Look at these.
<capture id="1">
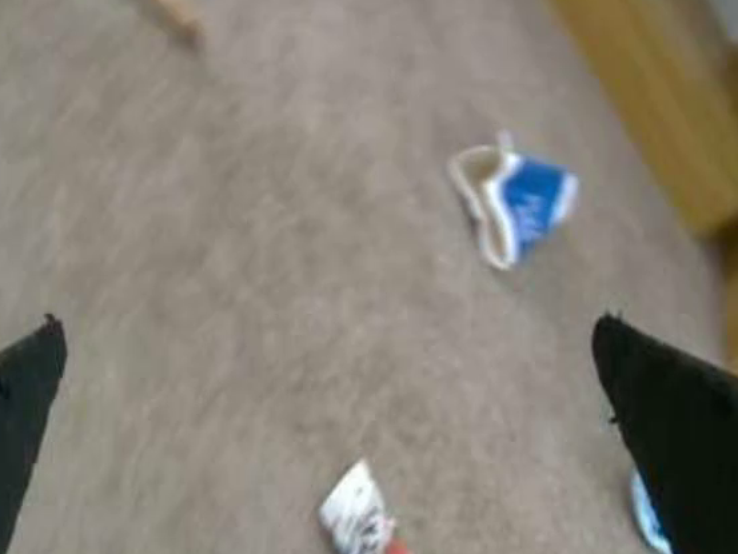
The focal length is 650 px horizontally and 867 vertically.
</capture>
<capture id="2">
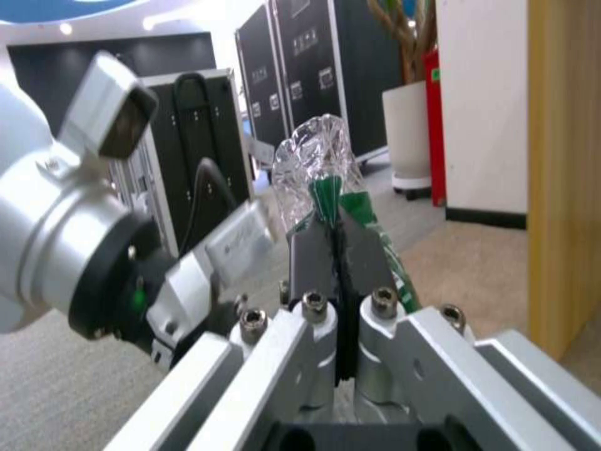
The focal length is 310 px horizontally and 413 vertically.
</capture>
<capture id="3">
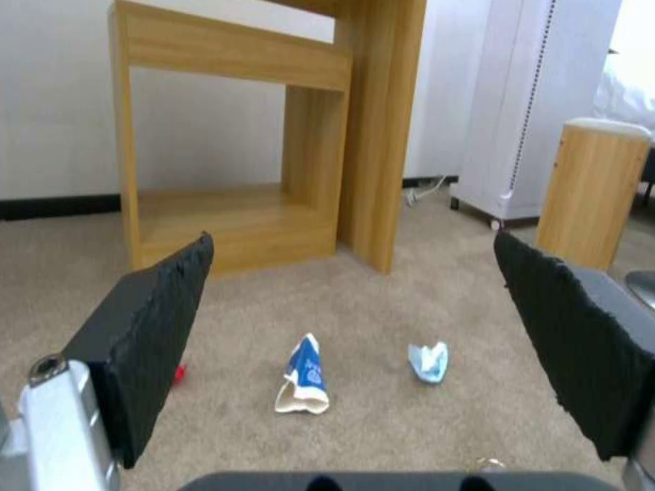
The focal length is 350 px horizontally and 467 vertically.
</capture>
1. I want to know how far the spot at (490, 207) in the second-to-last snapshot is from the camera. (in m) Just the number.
1.194
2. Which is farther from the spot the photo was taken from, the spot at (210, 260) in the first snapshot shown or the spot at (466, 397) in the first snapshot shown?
spot at (466, 397) in the first snapshot shown
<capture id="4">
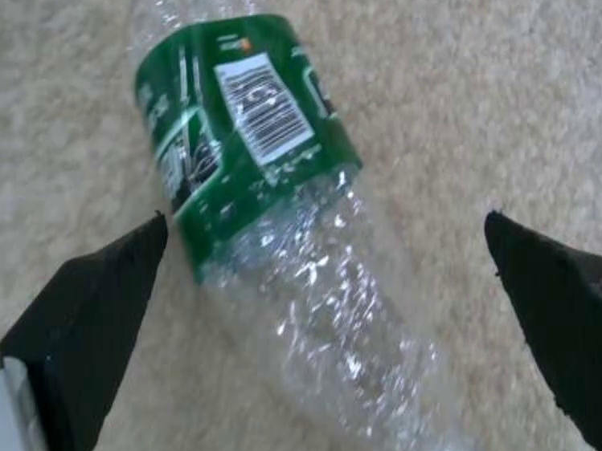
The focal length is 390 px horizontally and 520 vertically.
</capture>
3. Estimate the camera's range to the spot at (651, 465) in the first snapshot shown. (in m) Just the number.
0.112
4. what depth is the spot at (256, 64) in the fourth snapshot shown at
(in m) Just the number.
0.135
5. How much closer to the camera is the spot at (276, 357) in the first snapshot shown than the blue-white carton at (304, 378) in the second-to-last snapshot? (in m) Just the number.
0.199
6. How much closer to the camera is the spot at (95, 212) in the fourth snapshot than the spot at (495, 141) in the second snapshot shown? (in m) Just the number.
0.968
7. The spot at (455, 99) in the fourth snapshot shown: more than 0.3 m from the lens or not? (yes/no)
No
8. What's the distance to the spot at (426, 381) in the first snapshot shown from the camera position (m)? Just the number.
0.499
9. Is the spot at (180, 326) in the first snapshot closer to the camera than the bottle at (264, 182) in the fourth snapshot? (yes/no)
No
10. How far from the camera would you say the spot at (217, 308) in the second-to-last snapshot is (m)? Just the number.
0.803
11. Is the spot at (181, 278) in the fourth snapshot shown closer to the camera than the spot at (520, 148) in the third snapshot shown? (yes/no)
Yes
